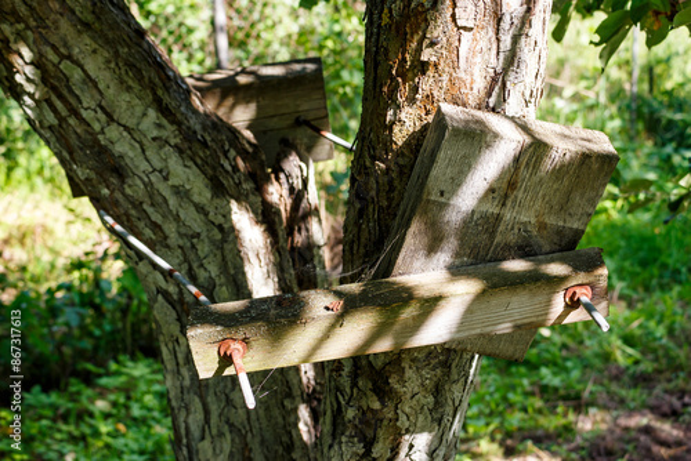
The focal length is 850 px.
Estimate the real-world distance between the green leaf at pixel (612,46) and the metal bolt at pixel (239,367). Answer in a sentence.
My estimate is 78.6 centimetres.
Need to know how long the weathered wooden plank at pixel (395,311) is before moving on. Answer in a sentence.
My estimate is 49.7 centimetres.
How far should the jaws open to grab the metal bolt at pixel (239,367)? Tell me briefly.
1.0 centimetres, roughly.
